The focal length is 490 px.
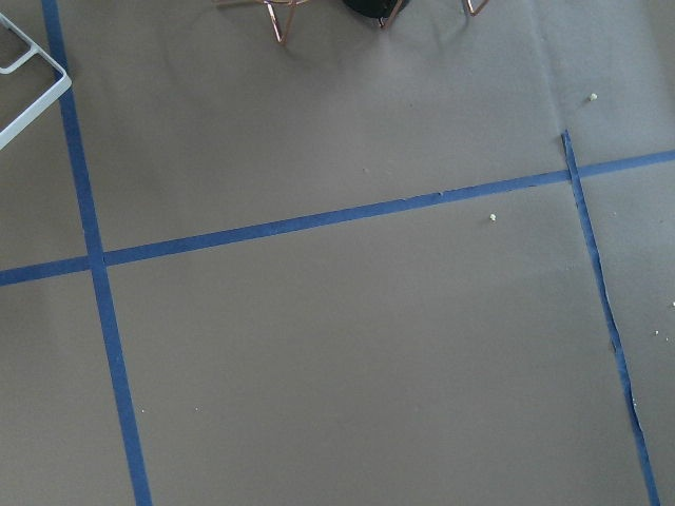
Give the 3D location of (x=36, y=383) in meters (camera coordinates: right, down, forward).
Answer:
(-0.197, 0.083, 0.319)

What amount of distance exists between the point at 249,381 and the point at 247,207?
12.8cm

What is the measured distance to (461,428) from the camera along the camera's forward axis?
1.280 ft

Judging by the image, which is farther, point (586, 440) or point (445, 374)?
point (586, 440)

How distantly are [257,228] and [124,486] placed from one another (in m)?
0.197

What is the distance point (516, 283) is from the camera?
0.417 meters

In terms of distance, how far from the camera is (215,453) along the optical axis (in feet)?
1.124

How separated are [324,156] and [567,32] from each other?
27.2 centimetres

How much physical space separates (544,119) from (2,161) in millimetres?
431

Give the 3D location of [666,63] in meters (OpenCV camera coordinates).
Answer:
(0.327, -0.192, 0.485)

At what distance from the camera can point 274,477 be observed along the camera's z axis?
0.351 meters

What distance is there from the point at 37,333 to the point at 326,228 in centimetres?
21.1

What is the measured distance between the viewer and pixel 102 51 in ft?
1.156

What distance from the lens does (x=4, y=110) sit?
33.1 centimetres

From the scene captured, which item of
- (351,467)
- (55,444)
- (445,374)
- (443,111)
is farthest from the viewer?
(443,111)

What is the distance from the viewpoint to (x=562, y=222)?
435 mm

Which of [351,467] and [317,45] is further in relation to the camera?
[317,45]

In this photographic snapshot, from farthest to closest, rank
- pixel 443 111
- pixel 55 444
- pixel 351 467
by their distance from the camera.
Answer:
pixel 443 111 → pixel 351 467 → pixel 55 444

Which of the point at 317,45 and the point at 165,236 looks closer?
the point at 165,236

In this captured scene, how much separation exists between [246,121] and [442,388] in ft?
0.847

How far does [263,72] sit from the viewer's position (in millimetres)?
381

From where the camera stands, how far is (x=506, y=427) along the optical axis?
0.401 m

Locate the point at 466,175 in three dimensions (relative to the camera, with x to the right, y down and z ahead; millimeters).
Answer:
(109, -68, 416)
